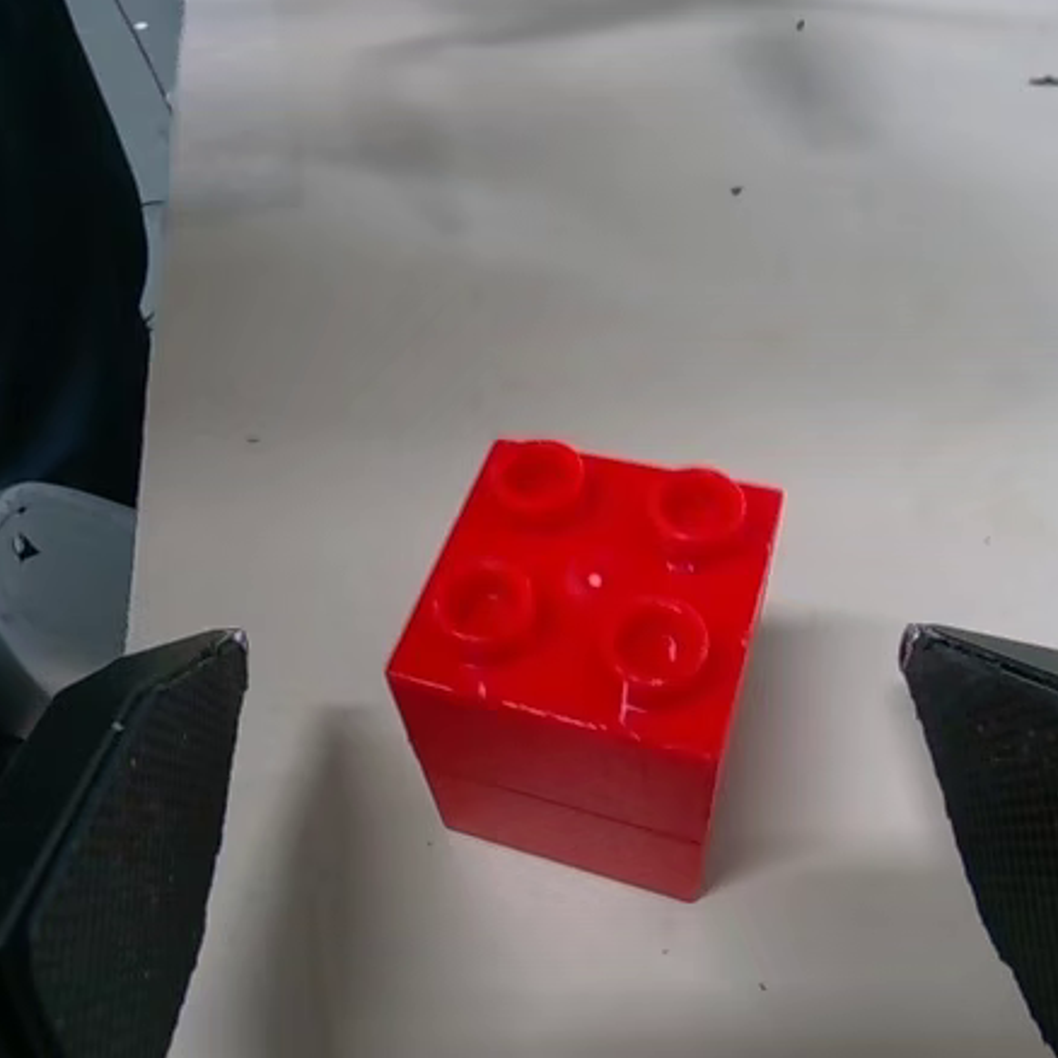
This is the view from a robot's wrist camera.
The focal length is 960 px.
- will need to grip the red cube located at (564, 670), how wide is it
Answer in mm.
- Around 29 mm across.
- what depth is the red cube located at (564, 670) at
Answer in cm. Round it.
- 8 cm, roughly.
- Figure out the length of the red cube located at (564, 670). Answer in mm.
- Best guess, 43 mm.
